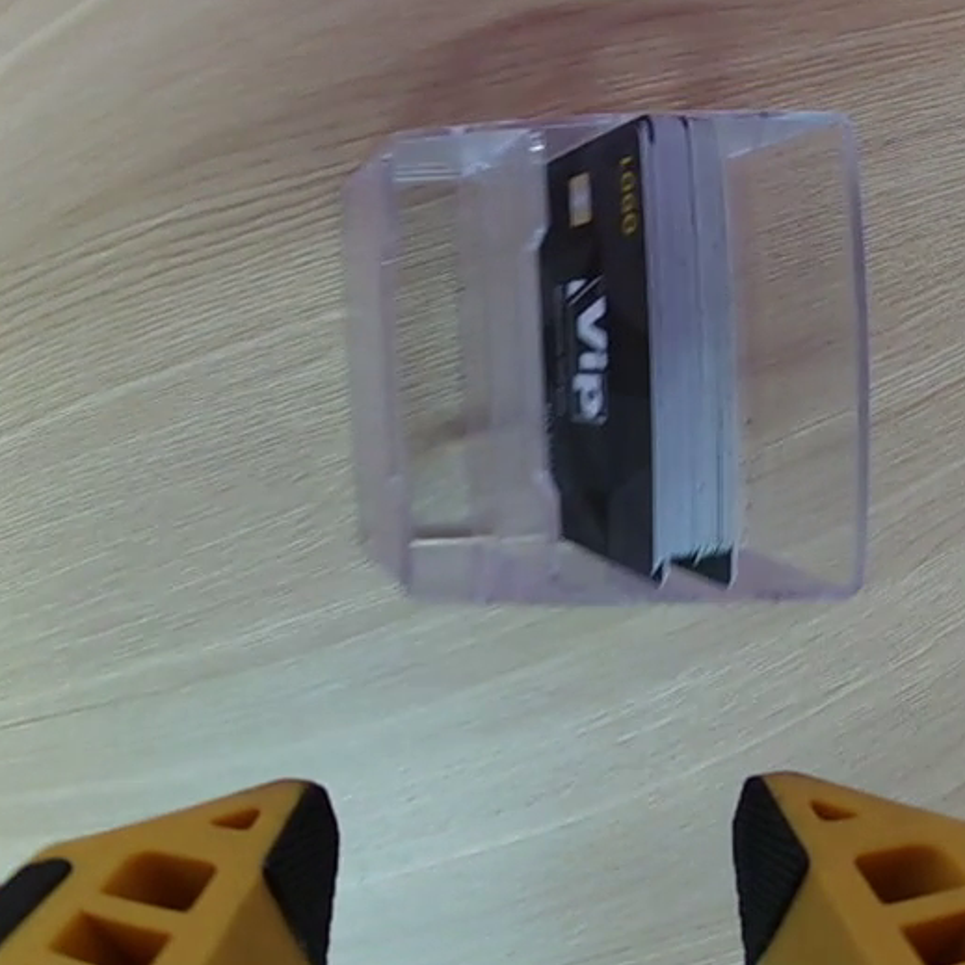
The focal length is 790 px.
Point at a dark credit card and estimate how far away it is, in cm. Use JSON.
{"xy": [595, 294], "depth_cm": 15.9}
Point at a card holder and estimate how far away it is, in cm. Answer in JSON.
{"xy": [512, 382], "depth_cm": 21.2}
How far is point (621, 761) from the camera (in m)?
0.225
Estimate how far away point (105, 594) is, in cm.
21.5
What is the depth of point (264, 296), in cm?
20.7
